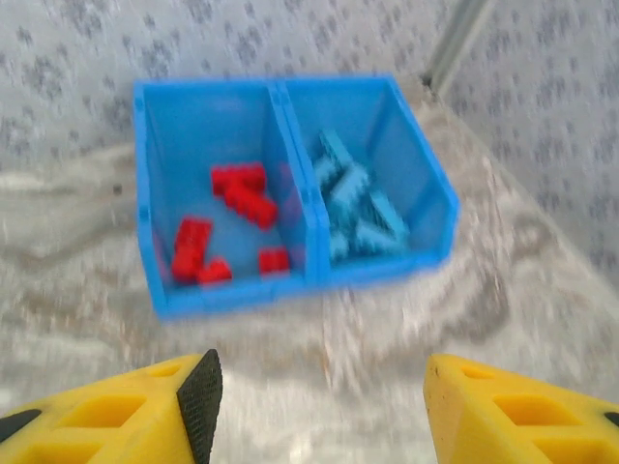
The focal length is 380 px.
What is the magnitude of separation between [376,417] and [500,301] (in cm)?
21.5

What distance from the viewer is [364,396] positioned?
37.9 centimetres

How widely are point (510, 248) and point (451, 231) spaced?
16.4 centimetres

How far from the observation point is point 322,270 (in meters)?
0.369

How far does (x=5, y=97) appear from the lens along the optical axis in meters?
0.391

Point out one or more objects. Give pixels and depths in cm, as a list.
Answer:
- tray (242, 295): 35.4 cm

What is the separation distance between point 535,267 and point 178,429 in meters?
0.536

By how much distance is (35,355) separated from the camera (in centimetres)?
34.8

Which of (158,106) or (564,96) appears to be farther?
(564,96)

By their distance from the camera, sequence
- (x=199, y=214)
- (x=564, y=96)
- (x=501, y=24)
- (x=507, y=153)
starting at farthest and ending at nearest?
(x=507, y=153) > (x=501, y=24) > (x=564, y=96) > (x=199, y=214)

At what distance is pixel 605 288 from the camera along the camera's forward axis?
19.77 inches

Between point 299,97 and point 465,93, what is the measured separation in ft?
1.260

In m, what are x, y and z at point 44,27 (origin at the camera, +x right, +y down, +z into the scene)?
(-0.259, -0.197, 0.360)

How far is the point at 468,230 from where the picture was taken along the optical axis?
51.4cm

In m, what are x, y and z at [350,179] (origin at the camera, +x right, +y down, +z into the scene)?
(0.043, -0.063, 0.447)

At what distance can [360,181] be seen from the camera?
0.448 metres

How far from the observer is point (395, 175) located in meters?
0.484

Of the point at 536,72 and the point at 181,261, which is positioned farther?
the point at 536,72
